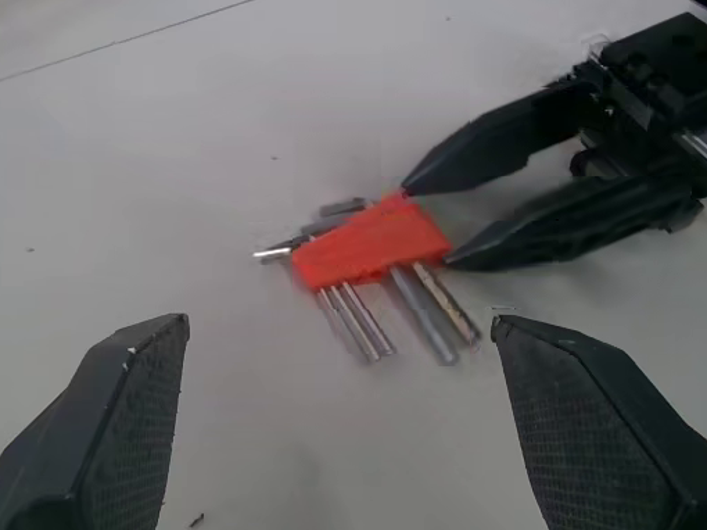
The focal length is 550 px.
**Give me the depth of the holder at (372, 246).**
18 cm.

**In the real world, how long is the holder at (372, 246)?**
5 cm.

